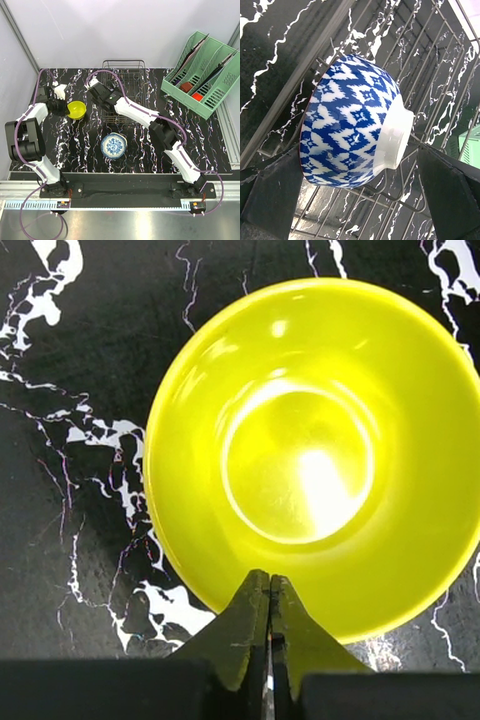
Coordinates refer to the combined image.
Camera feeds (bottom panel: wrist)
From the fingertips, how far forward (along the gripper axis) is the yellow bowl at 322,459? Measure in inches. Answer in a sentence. For the fingertips to be even with the yellow bowl at 322,459, the arm must advance 2.4 in.
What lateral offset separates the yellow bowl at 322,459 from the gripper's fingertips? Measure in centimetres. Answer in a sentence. The side offset from the fingertips to the yellow bowl at 322,459 works out to 1.8 cm to the right.
